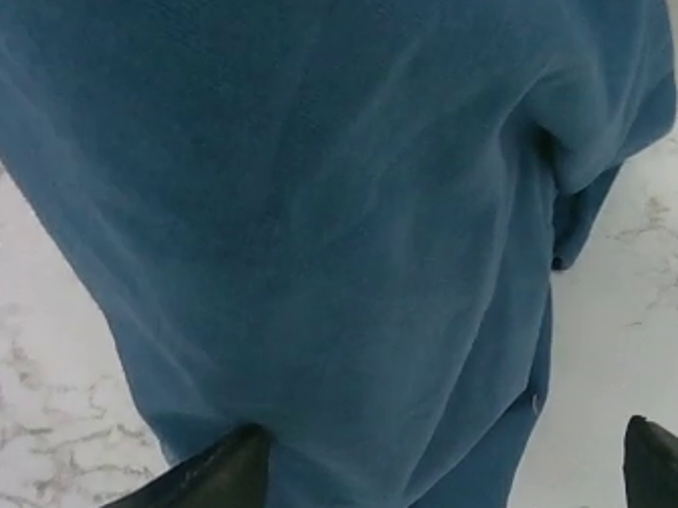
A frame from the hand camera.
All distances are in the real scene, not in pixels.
Pixel (402, 289) to pixel (301, 311), how far?
19 millimetres.
In this picture, how far from the camera is pixel (192, 1)?
[1] 60 millimetres
[2] 40 millimetres
[3] 88 millimetres
3
Pixel (620, 382) nearer to the lens than pixel (402, 289)?
[1] Yes
[2] No
2
